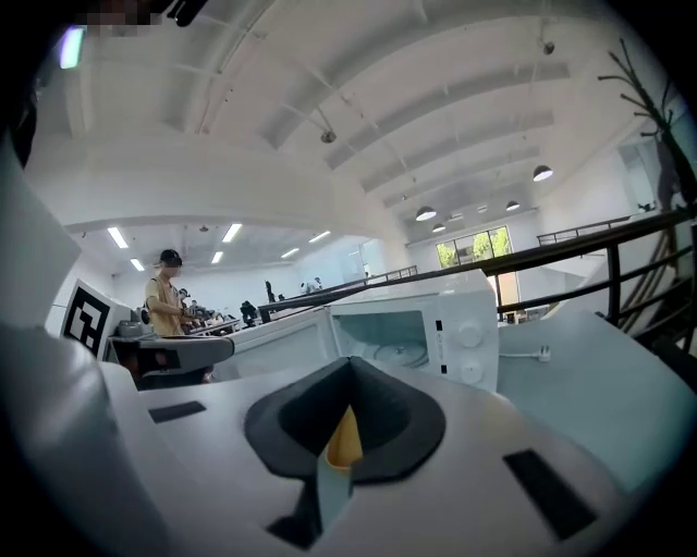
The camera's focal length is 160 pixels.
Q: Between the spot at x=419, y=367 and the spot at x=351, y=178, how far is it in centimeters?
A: ~466cm.
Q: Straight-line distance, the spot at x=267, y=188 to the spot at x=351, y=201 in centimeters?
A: ~225cm.
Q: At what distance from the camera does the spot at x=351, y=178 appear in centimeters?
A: ~405cm.
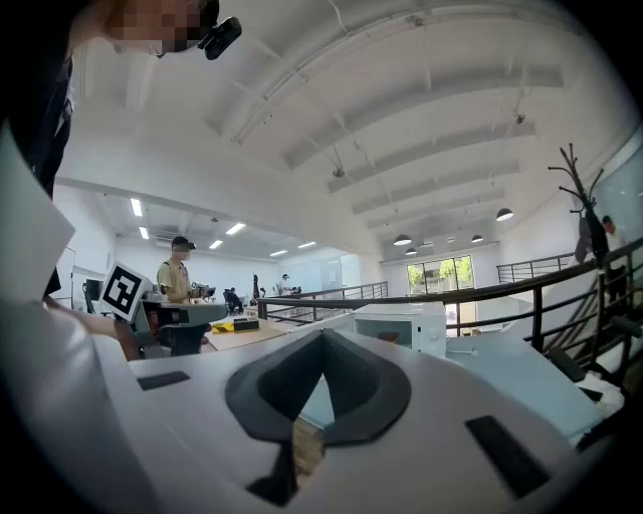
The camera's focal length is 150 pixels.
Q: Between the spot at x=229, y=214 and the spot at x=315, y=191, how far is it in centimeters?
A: ~232cm.
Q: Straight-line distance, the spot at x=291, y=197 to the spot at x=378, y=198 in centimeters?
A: ~290cm.
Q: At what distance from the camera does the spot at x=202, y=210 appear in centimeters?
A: ~167cm.
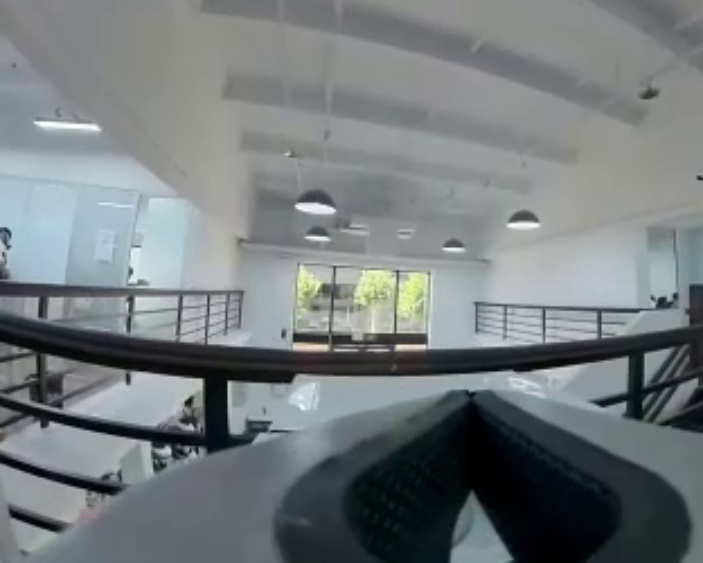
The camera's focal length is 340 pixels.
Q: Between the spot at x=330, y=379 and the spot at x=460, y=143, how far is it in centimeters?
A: ~483cm.
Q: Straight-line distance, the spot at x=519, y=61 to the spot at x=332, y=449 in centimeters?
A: ~426cm.
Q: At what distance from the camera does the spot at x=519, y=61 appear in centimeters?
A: ~301cm.
